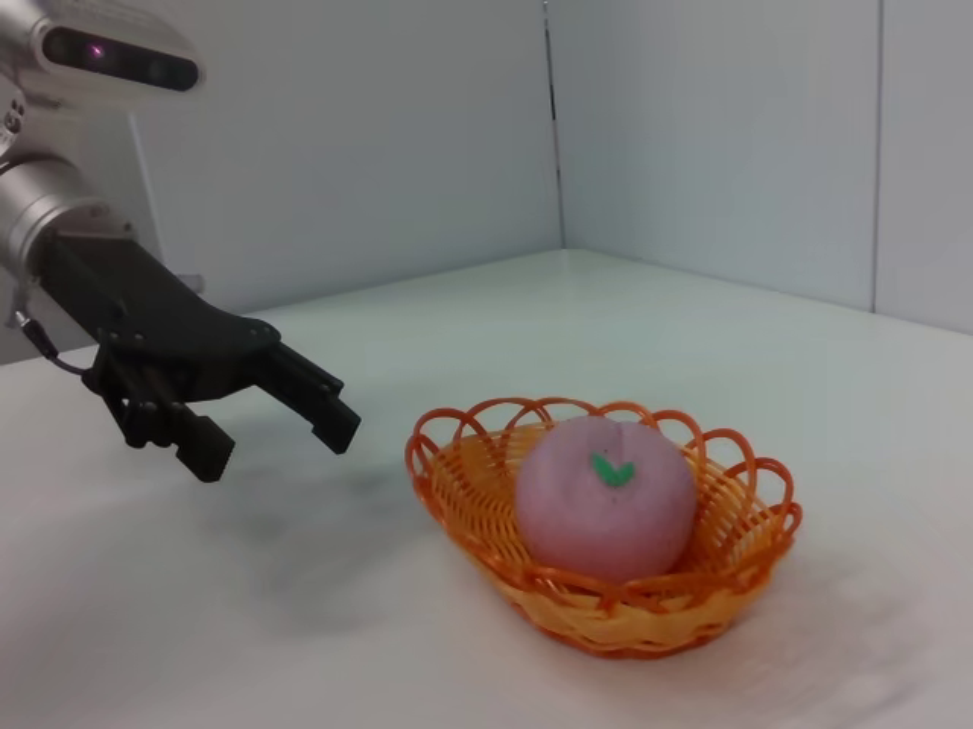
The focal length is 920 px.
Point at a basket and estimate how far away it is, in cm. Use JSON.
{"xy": [464, 477], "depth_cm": 39.0}
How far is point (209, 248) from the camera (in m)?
0.817
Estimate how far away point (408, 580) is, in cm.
35.9
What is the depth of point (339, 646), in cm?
32.4
